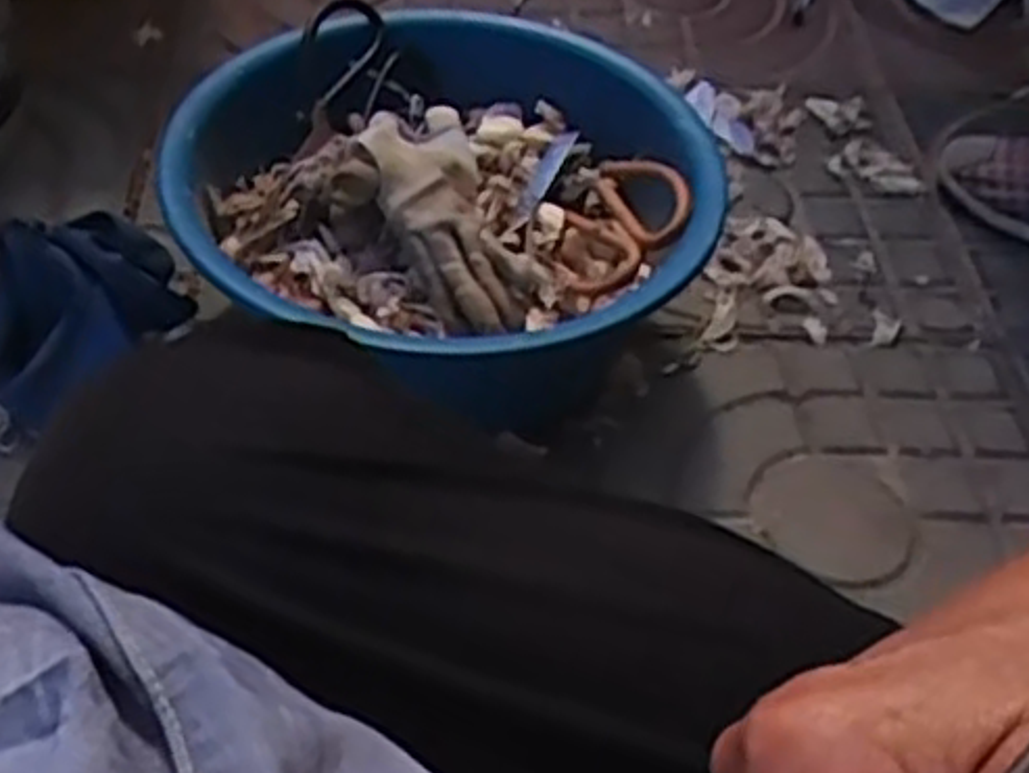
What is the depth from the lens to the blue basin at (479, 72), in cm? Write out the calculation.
Edges: (211, 71), (675, 296)
Actual size parallel to the image plane ≈ 33.1 cm
Apparent size = √((675 - 211)² + (296 - 71)²) = 516 px
Focal length ≈ 1230 px
Distance from the camera = focal length × actual size / apparent size = 1230 × 33.1 / 516 = 78.9 cm
